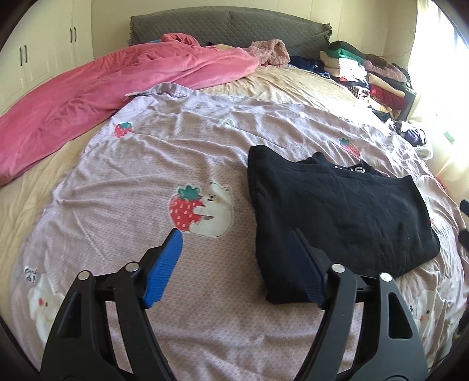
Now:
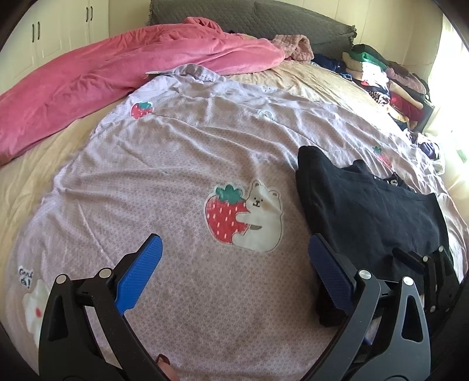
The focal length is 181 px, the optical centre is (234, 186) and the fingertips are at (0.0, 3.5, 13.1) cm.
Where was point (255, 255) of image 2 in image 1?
[207, 239]
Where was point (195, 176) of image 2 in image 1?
[162, 181]
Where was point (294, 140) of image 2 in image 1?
[251, 142]
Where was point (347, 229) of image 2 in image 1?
[291, 215]
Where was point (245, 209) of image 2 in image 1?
[201, 203]
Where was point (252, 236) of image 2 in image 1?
[205, 224]
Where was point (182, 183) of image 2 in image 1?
[152, 187]
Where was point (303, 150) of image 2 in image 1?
[252, 150]
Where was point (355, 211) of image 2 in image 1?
[302, 199]
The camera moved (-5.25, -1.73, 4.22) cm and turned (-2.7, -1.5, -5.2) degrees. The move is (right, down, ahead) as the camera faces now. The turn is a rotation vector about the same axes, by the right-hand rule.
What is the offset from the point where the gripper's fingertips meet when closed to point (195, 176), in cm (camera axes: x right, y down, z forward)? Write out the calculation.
Same point in image 1: (162, 181)
Lens distortion: too large to triangulate
Estimated depth: about 21.8 cm
Right of the camera = (x - centre x) * depth / focal length = (195 - 234) * 21.8 / 181 = -4.7 cm
Down from the camera = (y - centre y) * depth / focal length = (176 - 186) * 21.8 / 181 = -1.2 cm
From the fingertips = (right, down, depth) - fingertips = (-4.7, -1.2, 21.8) - (0.0, 3.5, 13.1) = (-4.7, -4.7, 8.7) cm
Would the fingertips close on that exact spot? no
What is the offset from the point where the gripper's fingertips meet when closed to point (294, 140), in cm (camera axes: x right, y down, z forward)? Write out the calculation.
Same point in image 1: (251, 142)
Lens distortion: too large to triangulate
Estimated depth: about 28.0 cm
Right of the camera: about 10.0 cm
Down from the camera: about -7.6 cm
From the fingertips = (right, down, depth) - fingertips = (10.0, -7.6, 28.0) - (0.0, 3.5, 13.1) = (10.0, -11.1, 14.9) cm
Would the fingertips close on that exact spot? no
